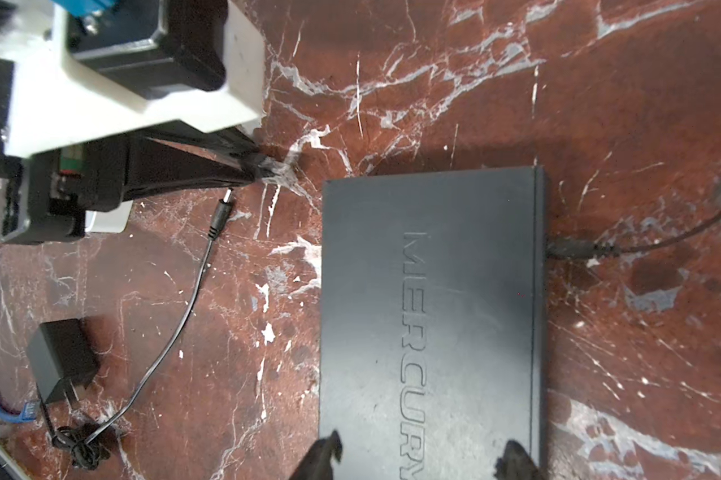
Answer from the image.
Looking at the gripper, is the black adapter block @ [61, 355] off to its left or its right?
left
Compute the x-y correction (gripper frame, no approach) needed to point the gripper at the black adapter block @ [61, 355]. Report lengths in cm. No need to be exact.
left: 27, then down: 12
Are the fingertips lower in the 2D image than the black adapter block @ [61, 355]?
yes
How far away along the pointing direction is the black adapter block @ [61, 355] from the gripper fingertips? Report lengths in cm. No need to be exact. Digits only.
17
